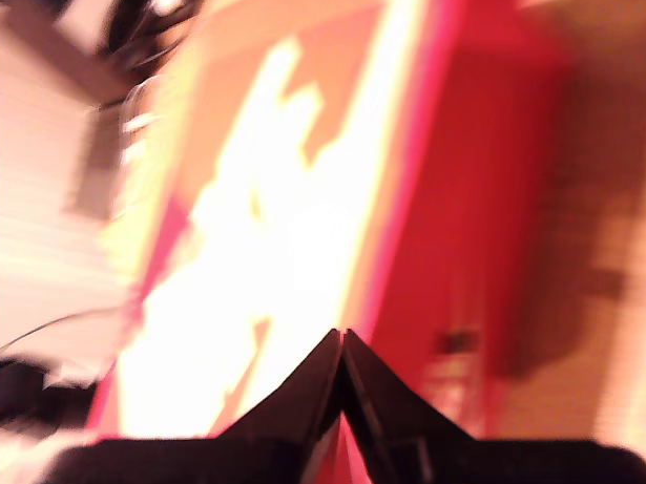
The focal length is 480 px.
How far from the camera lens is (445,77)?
173 mm

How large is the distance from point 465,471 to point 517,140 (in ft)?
0.627

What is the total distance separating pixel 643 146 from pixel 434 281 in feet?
0.378

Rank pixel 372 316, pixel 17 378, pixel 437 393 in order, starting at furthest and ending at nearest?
pixel 17 378, pixel 437 393, pixel 372 316

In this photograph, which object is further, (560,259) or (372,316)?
(560,259)

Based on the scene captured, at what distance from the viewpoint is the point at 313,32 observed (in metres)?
0.235

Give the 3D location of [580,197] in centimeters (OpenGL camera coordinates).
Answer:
(12.1, 2.1, -22.3)

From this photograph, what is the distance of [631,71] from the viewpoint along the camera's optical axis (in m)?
0.220

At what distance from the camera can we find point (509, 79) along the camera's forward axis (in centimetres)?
20.1

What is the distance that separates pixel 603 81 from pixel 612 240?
0.080 metres

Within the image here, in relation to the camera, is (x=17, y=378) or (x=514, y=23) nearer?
(x=514, y=23)

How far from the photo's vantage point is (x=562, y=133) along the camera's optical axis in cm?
23.8

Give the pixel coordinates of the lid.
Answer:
(255,219)

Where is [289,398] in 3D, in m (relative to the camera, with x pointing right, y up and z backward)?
(-0.006, -0.030, -0.092)

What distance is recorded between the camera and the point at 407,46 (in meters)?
0.177

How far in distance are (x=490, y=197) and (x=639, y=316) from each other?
0.076m

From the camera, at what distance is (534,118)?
0.222 m

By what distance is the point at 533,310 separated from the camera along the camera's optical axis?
22.7cm
